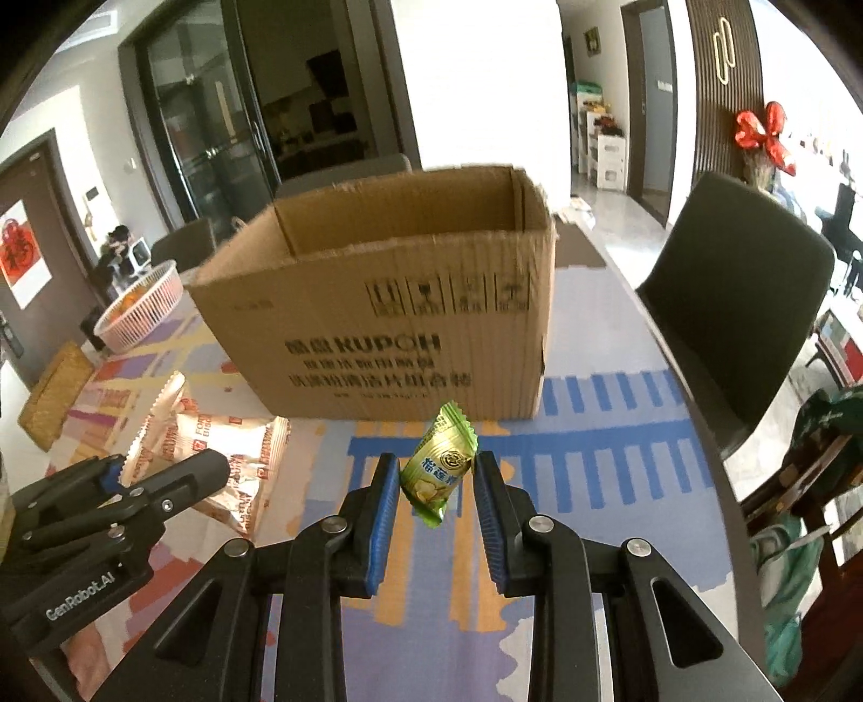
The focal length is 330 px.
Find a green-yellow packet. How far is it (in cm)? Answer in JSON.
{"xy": [442, 459], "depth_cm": 11.2}
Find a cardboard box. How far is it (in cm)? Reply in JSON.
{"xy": [394, 296], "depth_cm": 16.5}
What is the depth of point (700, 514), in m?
0.16
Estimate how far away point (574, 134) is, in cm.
285.8
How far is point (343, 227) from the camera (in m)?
0.28
